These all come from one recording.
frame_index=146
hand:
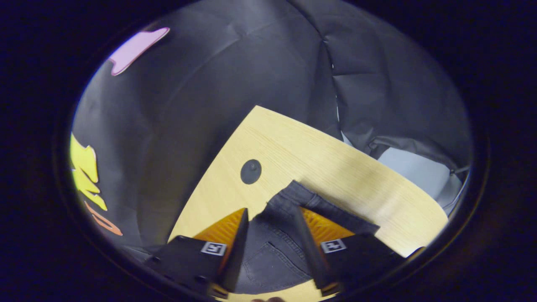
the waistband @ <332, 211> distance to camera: 0.140 meters
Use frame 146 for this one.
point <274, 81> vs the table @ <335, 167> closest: the table @ <335, 167>
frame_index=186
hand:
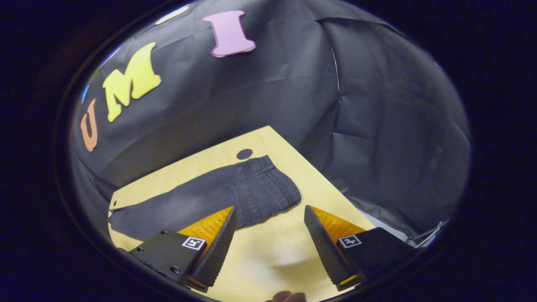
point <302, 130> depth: 0.622 meters
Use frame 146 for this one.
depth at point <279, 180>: 0.221 meters
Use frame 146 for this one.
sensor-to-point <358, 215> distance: 0.124 meters
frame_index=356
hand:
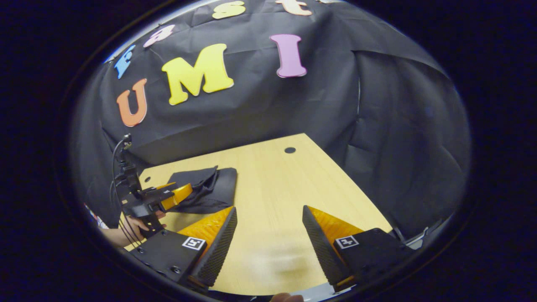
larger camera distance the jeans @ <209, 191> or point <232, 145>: point <232, 145>
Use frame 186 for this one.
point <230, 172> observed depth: 0.327 meters
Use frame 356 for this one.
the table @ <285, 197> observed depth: 0.391 meters
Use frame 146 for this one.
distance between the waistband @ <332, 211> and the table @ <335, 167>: 0.068 meters
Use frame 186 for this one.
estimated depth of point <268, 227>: 0.198 meters
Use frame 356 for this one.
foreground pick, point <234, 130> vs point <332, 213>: point <332, 213>
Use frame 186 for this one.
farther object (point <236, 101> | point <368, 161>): point <368, 161>
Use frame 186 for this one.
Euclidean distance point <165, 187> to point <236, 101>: 0.448 meters
